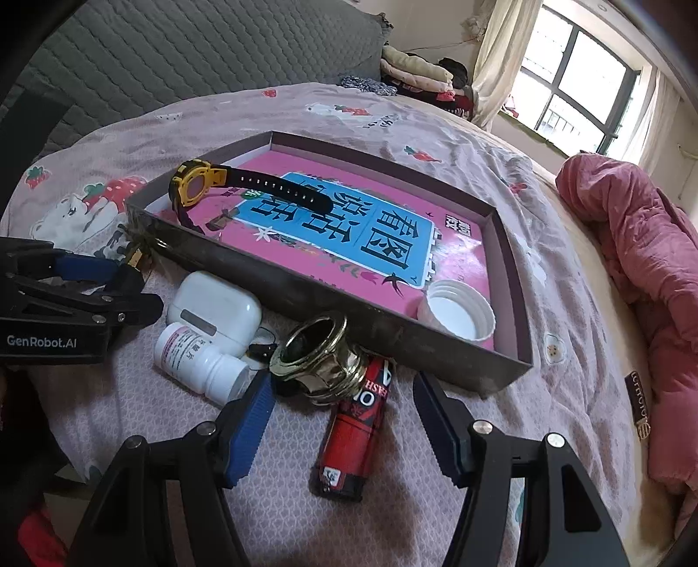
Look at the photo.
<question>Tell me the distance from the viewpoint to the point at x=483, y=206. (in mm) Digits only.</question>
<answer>274</answer>
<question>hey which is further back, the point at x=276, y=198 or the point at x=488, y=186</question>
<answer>point at x=488, y=186</answer>
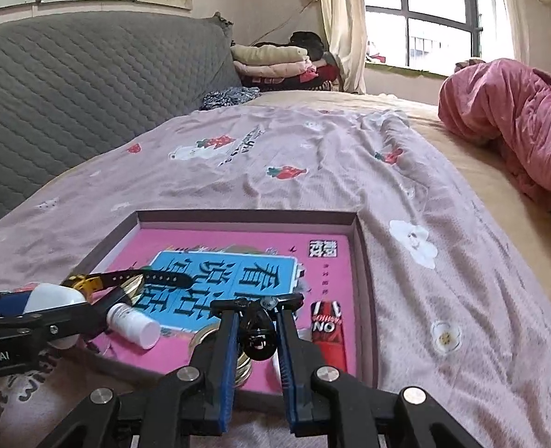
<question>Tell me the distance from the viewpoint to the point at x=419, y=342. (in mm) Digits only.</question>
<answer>206</answer>
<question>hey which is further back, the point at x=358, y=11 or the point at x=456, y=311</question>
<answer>point at x=358, y=11</answer>
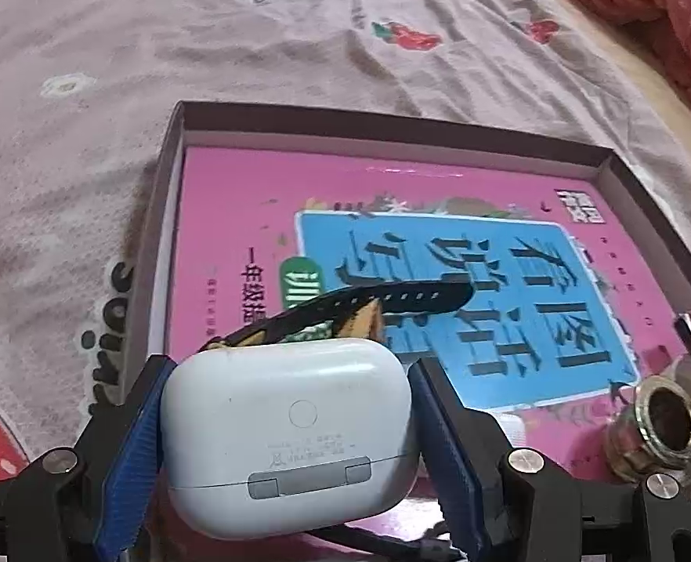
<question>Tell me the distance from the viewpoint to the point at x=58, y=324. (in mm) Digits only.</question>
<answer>171</answer>
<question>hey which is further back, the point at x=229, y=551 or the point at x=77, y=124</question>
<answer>point at x=77, y=124</answer>
